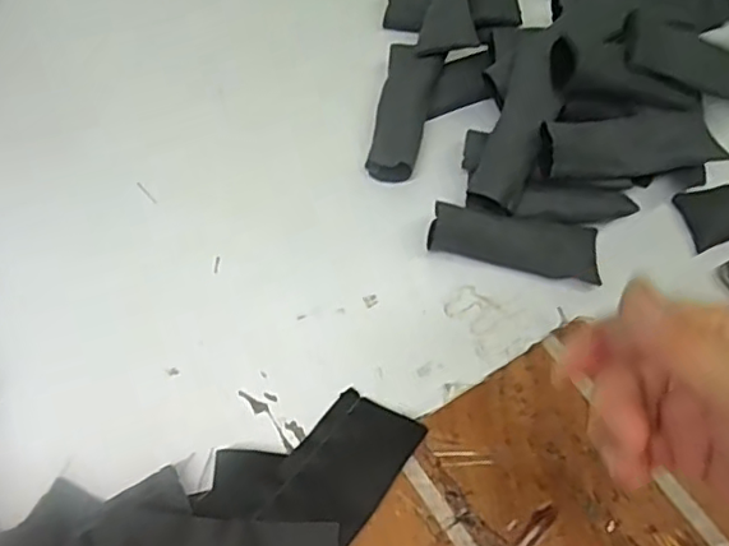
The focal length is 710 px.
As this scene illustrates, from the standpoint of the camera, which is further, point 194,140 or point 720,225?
point 194,140

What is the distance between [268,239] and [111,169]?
129mm

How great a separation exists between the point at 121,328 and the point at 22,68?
0.25 metres

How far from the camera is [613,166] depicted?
0.43 metres

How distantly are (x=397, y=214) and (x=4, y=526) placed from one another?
11.39 inches

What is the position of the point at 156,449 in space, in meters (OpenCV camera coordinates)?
(-0.117, 0.099, 0.399)

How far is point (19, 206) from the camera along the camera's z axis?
19.01 inches

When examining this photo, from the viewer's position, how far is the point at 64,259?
46.4cm

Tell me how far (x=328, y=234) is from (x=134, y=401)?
0.16 m

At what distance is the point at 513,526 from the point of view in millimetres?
364

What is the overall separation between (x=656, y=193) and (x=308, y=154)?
23.5 centimetres

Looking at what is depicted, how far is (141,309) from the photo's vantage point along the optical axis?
44.5 cm

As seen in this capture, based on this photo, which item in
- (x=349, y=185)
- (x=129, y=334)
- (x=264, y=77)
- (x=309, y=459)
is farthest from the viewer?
(x=264, y=77)

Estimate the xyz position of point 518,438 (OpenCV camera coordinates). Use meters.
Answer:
(0.084, 0.090, 0.388)

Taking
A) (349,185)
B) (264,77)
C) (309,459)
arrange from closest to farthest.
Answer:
(309,459) → (349,185) → (264,77)

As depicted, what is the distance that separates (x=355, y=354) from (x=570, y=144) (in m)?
0.18

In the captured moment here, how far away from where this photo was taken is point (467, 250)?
45.3 cm

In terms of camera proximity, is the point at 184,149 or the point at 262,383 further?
the point at 184,149

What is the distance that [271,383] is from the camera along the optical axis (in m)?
0.42

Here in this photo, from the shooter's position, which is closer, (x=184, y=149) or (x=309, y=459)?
(x=309, y=459)

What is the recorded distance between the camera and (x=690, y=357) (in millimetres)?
245

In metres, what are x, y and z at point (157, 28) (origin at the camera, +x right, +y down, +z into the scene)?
(-0.169, -0.199, 0.581)

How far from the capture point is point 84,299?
0.45 meters
